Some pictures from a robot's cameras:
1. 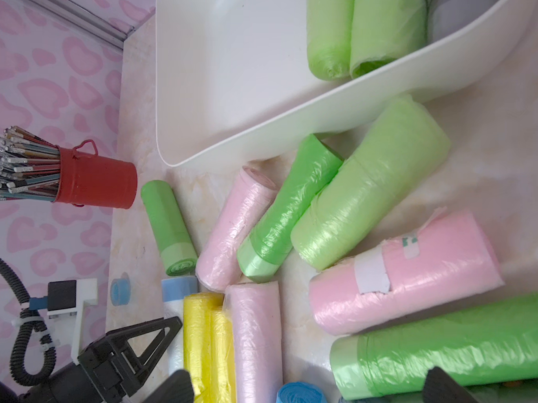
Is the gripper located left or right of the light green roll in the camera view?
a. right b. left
b

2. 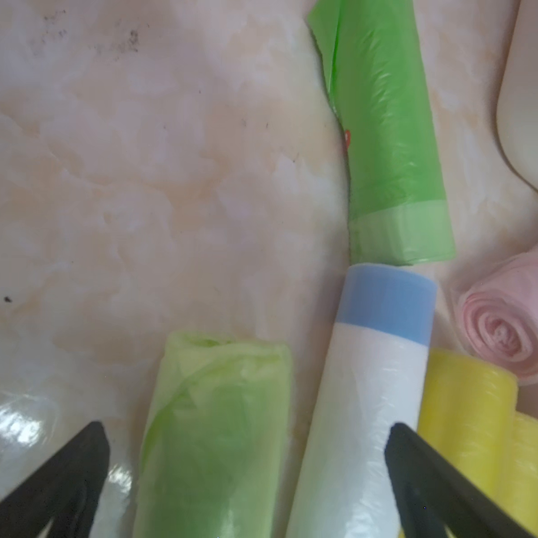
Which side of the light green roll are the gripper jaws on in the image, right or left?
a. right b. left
b

